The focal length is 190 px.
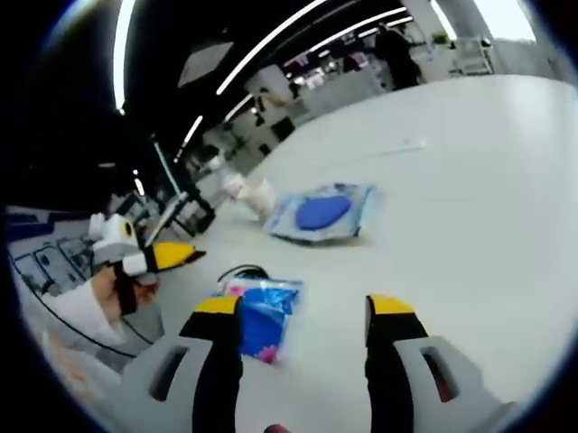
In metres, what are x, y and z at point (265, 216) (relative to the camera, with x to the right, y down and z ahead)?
(-0.069, 0.011, 0.398)

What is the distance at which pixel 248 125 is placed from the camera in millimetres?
3692

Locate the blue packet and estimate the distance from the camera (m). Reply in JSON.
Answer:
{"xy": [323, 212], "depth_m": 0.305}

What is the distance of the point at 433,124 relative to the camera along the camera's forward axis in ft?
1.060

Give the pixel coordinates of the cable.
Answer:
[246, 271]

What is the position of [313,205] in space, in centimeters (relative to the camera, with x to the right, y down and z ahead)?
(2.7, -1.2, 33.8)

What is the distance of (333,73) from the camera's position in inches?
107.60

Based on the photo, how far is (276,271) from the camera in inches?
11.06

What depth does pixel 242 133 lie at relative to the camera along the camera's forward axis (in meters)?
3.836

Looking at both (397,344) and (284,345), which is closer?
(397,344)

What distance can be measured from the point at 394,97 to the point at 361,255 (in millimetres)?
722

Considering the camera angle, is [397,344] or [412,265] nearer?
[397,344]

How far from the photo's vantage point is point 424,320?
0.394 ft

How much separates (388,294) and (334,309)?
60 millimetres

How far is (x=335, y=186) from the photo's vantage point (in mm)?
345

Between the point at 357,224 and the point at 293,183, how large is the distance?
286 mm

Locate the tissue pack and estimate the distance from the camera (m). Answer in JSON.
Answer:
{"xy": [262, 316], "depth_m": 0.195}

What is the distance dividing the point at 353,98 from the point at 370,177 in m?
0.832

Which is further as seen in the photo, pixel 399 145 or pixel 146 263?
pixel 399 145

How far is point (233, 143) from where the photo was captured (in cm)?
399.8
